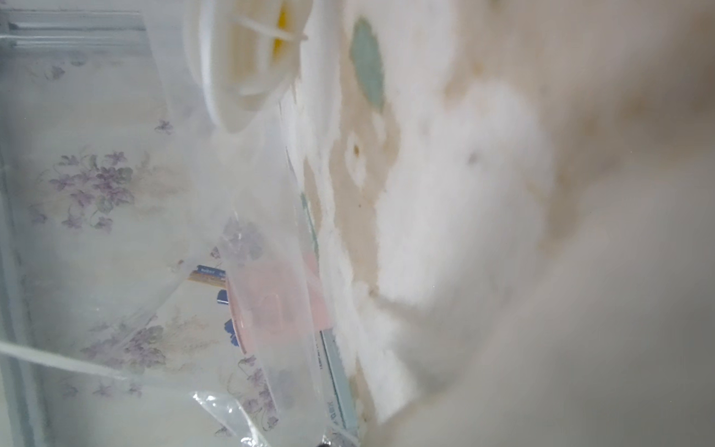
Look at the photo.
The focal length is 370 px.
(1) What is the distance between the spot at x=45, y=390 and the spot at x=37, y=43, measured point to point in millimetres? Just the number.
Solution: 451
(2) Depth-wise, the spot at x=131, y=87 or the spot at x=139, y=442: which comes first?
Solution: spot at x=139, y=442
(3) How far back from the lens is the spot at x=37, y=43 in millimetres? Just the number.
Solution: 627
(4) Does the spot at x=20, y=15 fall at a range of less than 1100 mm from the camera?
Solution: Yep
